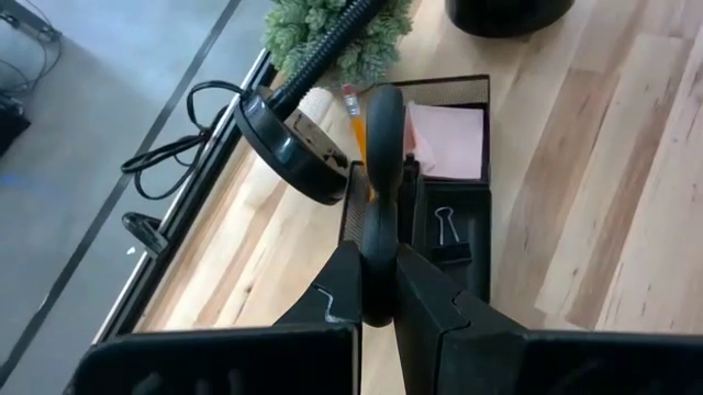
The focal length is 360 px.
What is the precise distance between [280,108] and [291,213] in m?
0.127

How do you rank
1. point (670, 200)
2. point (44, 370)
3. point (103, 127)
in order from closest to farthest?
point (670, 200)
point (44, 370)
point (103, 127)

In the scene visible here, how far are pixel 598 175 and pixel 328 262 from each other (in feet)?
1.048

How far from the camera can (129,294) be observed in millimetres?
402

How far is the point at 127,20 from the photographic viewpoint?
211.0 centimetres

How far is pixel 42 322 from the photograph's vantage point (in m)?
1.569

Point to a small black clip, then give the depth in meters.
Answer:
(444, 228), 0.329 meters

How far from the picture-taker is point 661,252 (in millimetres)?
282

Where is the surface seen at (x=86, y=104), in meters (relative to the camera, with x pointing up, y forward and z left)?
(0.534, 1.963, 1.491)

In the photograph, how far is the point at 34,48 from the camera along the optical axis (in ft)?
7.513

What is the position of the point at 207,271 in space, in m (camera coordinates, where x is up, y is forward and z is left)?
(-0.081, 0.406, 0.168)

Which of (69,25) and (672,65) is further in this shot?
(69,25)

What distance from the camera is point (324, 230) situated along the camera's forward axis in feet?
1.231

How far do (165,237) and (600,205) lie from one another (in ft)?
1.458

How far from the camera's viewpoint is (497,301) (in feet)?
1.009

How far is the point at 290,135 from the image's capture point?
281mm

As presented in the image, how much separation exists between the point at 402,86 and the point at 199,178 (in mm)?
263

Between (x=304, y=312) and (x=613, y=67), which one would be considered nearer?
(x=304, y=312)

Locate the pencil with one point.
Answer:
(356, 121)
